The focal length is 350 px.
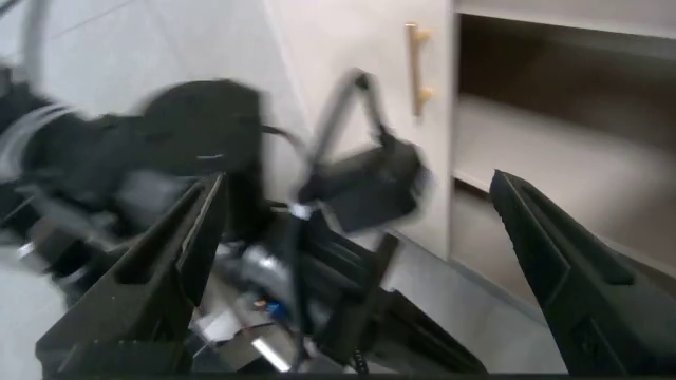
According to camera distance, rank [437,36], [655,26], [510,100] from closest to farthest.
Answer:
[655,26]
[437,36]
[510,100]

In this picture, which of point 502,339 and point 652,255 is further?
point 502,339

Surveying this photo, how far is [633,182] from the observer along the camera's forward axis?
561 mm

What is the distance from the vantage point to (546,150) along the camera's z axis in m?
0.642

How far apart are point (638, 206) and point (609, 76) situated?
29.8 centimetres

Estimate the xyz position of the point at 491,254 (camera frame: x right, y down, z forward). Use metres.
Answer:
(0.364, 0.154, 0.802)

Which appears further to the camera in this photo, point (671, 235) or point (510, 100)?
point (510, 100)

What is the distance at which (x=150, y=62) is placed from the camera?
65.0 centimetres

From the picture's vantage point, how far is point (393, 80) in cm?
61.3

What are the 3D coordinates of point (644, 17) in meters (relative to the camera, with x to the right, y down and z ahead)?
(0.281, -0.157, 0.310)

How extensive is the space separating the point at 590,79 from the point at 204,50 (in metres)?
0.791

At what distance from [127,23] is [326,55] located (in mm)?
365

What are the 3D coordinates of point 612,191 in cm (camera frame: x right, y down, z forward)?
(45.6, 0.4, 56.2)

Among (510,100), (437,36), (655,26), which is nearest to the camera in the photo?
(655,26)

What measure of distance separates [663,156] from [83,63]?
3.274ft

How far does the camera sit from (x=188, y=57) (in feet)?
2.258

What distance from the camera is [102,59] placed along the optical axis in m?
0.601

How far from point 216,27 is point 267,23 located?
11.8cm

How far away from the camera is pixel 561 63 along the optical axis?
72.4 centimetres

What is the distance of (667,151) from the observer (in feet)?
1.877

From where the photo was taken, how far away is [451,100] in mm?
538

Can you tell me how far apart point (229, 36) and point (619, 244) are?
2.601 ft

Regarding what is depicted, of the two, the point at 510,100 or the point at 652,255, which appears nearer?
the point at 652,255
